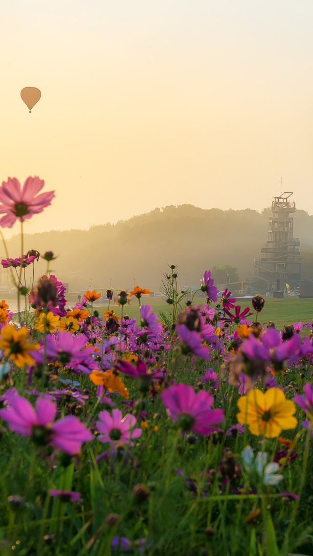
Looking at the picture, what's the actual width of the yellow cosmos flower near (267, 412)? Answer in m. 0.069 m
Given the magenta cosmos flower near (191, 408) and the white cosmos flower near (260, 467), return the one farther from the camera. The white cosmos flower
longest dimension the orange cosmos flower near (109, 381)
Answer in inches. 2.1 in
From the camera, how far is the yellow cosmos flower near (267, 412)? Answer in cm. 71.2 cm
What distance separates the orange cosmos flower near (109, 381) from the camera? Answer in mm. 755 mm
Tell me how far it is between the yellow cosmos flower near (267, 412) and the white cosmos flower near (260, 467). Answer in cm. 6.3 cm
